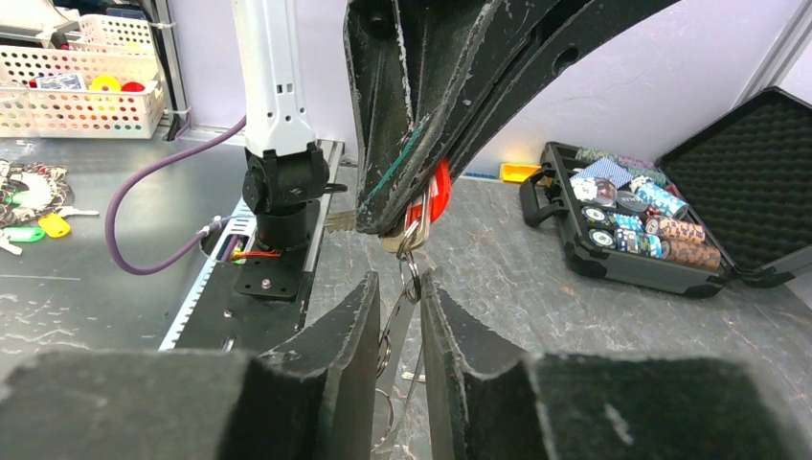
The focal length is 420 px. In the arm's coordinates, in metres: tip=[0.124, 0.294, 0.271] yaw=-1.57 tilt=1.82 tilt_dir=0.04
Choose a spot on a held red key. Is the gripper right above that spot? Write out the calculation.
Held red key: pixel (439, 192)
Where the gripper would land: (399, 277)
Error right in the image ≈ 0.007 m
Error up in the image ≈ 0.001 m
Image right, in the arm's axes = (cos(yaw), sin(yaw)) = (cos(-1.57), sin(-1.57)) = (0.001, -1.000)
Image up, in the arm's axes = (-sin(yaw), cos(yaw)) = (1.000, 0.001)
Move = error right × image right + error up × image up = 0.007 × (0.001, -1.000) + 0.001 × (1.000, 0.001) = (0.001, -0.007) m
Goal = tip + move = (0.124, 0.294) + (0.001, -0.007) = (0.125, 0.287) m
Length of the move = √(0.001² + (-0.007)²) = 0.007 m
Lined up (within 0.02 m)? 0.007 < 0.02, so yes
